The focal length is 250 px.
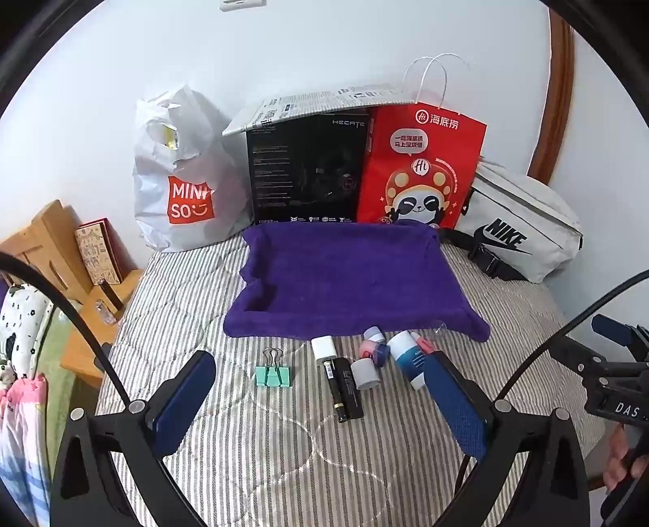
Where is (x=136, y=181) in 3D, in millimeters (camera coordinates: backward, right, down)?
(-323, -324, -176)

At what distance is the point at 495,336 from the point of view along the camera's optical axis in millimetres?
333

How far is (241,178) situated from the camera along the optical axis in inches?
16.18

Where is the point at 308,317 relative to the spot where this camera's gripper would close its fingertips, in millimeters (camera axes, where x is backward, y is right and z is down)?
(-182, -14, 11)

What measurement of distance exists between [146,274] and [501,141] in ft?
2.867

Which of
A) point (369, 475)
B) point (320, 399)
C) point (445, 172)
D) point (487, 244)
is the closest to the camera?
point (369, 475)

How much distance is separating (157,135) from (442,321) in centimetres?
48.3

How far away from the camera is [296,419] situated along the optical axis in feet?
0.839

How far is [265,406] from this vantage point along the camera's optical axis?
26.4cm

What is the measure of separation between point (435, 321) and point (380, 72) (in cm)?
46.3

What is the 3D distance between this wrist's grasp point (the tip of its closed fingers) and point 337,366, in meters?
0.175

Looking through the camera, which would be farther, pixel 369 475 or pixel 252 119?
pixel 252 119

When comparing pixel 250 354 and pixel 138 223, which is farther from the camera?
pixel 138 223

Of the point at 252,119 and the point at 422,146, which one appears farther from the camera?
the point at 422,146

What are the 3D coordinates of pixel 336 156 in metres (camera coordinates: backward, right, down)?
(-0.398, 0.029, -0.219)

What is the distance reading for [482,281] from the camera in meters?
0.420

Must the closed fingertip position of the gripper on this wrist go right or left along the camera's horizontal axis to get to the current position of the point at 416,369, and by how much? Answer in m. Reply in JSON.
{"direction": "right", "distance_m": 0.115}

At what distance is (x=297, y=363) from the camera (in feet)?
1.005

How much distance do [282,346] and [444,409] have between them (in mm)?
263

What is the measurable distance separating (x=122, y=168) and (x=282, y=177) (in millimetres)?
444

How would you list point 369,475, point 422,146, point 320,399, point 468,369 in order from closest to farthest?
point 369,475
point 320,399
point 468,369
point 422,146

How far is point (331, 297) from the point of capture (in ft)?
1.233

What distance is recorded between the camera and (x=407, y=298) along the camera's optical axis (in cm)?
38.0

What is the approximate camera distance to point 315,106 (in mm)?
293

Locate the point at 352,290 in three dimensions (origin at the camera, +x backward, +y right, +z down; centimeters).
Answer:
(-38.7, 5.1, 1.4)

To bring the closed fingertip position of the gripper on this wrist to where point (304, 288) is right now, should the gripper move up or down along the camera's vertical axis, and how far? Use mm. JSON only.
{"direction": "up", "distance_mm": 25}

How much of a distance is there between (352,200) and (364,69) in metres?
0.279
